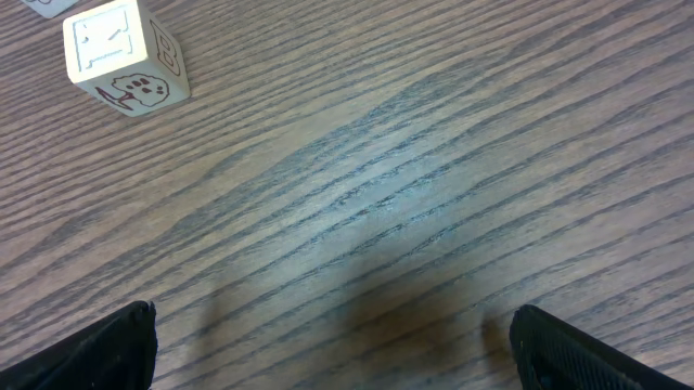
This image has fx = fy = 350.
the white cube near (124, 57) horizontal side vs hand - left
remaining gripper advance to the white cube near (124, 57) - 6 centimetres
